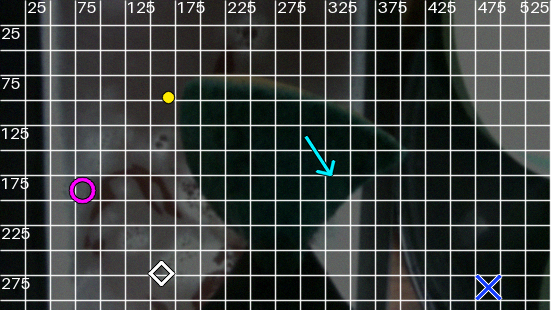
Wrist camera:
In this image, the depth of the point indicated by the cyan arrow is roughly seven centimetres.
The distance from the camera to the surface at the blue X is seventeen centimetres.
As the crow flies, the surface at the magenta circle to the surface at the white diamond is six centimetres.
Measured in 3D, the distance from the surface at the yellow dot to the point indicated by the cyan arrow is eleven centimetres.
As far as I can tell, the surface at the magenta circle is fifteen centimetres from the camera.
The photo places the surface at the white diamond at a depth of sixteen centimetres.
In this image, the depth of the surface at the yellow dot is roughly fifteen centimetres.
